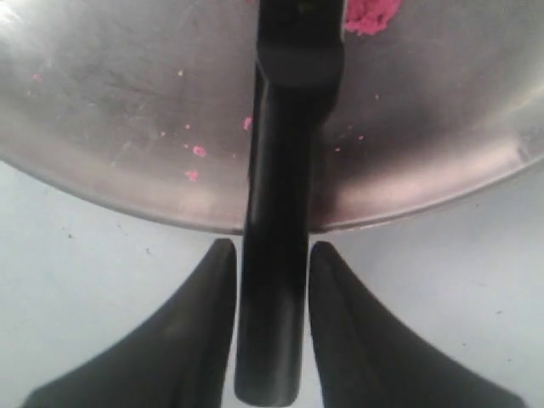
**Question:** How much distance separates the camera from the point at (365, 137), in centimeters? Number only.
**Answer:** 12.6

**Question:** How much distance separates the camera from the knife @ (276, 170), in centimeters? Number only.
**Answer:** 10.8

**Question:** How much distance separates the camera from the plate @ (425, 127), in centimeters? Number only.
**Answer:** 12.2

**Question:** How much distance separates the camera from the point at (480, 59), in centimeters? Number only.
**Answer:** 11.2

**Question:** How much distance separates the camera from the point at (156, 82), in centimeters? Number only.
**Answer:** 12.6

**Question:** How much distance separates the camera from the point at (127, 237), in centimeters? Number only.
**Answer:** 16.1

